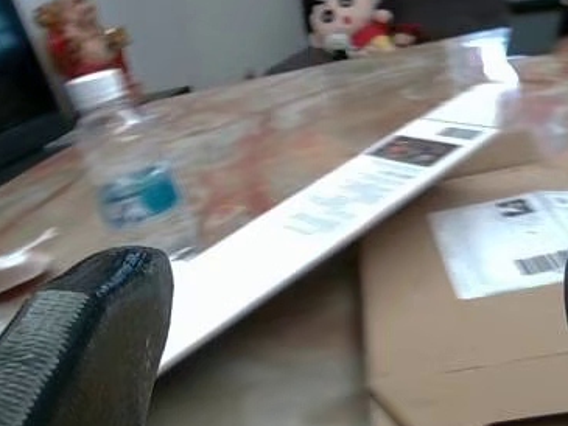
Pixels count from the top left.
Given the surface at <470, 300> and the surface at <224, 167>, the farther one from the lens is the surface at <224, 167>.
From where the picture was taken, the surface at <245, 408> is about 27.5 centimeters away.
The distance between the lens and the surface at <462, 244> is 32.1 centimeters.
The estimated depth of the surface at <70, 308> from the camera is 7.2 centimeters.
